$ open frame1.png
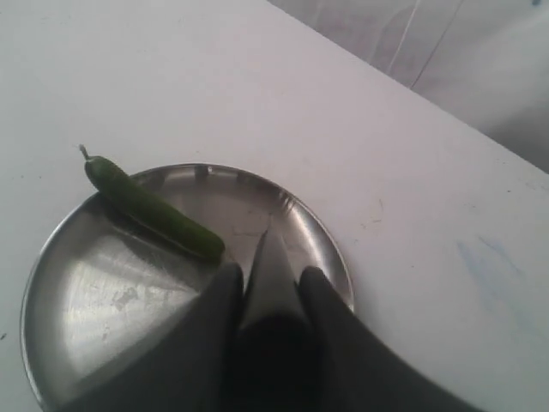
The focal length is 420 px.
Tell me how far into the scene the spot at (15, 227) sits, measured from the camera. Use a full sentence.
Seen from the camera, the spot at (15, 227) lies at a depth of 0.382 m.
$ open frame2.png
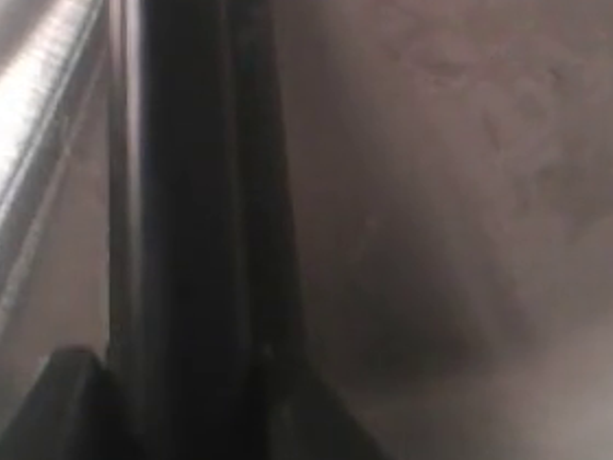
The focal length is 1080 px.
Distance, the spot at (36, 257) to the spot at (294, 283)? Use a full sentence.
The actual distance between the spot at (36, 257) and the spot at (294, 283) is close to 0.036 m.
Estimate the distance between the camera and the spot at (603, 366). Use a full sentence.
The estimated depth of the spot at (603, 366) from the camera is 0.150 m.
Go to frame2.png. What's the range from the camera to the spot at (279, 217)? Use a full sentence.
The spot at (279, 217) is at a depth of 0.153 m.
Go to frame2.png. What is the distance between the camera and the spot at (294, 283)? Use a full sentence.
The spot at (294, 283) has a depth from the camera of 0.152 m.
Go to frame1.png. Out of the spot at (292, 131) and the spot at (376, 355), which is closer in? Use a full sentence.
For the spot at (292, 131) versus the spot at (376, 355), closer to the camera is the spot at (376, 355).
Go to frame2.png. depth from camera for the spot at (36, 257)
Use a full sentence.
Looking through the camera, the spot at (36, 257) is about 0.148 m away.
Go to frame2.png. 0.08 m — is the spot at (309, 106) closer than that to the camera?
No
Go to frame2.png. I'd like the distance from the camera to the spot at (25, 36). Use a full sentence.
The spot at (25, 36) sits 0.151 m from the camera.
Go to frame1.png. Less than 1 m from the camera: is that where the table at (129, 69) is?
Yes
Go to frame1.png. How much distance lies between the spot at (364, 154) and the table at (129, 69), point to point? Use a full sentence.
The Euclidean distance from the spot at (364, 154) to the table at (129, 69) measures 0.311 m.
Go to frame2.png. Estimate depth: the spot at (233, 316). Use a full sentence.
Measured from the camera, the spot at (233, 316) is 0.113 m away.
